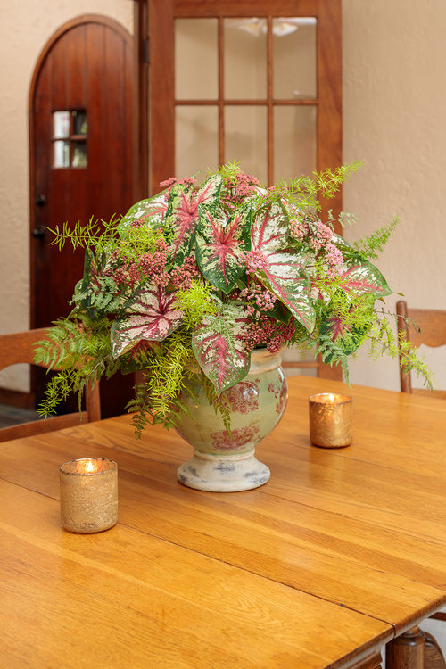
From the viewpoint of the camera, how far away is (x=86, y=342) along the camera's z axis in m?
1.02

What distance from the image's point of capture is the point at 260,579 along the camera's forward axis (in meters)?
0.79

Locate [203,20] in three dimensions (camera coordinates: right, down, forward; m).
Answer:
(-0.07, -1.20, 2.89)

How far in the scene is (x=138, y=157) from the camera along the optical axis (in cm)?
323

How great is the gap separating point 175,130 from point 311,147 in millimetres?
538

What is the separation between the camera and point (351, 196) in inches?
125

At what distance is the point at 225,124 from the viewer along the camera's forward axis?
2947mm

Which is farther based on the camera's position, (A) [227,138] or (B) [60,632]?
(A) [227,138]

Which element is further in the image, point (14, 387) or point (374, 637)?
point (14, 387)

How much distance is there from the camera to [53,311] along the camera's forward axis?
4203mm

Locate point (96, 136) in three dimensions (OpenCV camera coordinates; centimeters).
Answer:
(-64, -100, 384)

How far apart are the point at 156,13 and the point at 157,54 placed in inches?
5.7

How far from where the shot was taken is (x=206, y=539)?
90 cm

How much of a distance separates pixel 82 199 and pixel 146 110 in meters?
0.91

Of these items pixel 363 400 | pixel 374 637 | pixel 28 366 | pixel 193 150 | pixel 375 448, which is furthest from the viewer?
pixel 28 366

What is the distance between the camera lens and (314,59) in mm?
2924

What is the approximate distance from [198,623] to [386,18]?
9.25 ft

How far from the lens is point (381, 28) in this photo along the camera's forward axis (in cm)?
300

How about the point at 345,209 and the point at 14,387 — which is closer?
the point at 345,209

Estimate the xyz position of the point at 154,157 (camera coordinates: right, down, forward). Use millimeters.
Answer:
(-262, -680, 2908)

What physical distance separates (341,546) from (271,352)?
27 cm

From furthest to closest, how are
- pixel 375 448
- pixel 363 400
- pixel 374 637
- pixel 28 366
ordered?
1. pixel 28 366
2. pixel 363 400
3. pixel 375 448
4. pixel 374 637

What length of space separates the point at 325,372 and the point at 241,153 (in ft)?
3.04
